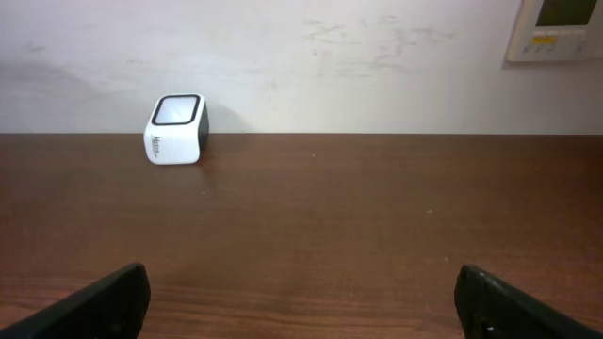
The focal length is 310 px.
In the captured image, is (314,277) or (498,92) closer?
(314,277)

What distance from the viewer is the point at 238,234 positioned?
366 millimetres

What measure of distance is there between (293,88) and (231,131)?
161mm

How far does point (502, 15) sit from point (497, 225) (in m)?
0.365

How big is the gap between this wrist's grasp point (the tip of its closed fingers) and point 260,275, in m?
0.231

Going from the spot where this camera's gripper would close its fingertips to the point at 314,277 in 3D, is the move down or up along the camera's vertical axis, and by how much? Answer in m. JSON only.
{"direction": "down", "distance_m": 0.075}

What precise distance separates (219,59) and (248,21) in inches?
3.53

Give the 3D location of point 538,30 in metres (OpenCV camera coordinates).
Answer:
(0.399, -0.229, 0.503)

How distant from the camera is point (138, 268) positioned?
91 mm

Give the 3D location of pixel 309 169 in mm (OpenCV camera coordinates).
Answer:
(17, 3, 499)

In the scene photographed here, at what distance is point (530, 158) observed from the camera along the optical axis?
1.691 feet

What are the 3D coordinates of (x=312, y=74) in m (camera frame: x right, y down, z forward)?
(0.025, -0.176, 0.575)

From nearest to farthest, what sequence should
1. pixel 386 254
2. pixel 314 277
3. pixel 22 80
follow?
pixel 314 277
pixel 386 254
pixel 22 80

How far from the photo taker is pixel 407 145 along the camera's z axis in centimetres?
57.0

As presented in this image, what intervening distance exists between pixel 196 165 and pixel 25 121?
17.91 inches

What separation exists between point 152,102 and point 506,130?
71.5 centimetres

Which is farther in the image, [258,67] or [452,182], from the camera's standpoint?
[258,67]

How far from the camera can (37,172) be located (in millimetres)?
510

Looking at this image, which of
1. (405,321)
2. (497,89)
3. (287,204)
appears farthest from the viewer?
(497,89)

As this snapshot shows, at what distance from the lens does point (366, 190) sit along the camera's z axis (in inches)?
17.40

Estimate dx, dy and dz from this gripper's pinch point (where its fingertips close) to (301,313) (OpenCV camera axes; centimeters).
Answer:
(0.3, 9.5, 17.8)

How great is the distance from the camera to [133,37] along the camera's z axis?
1.839 feet

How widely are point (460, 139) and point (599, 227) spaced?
265mm

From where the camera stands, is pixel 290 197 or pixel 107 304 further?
pixel 290 197

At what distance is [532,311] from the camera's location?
65 millimetres

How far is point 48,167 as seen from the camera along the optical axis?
0.529 meters

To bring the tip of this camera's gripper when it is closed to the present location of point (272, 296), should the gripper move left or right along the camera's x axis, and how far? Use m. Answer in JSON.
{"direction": "left", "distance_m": 0.024}
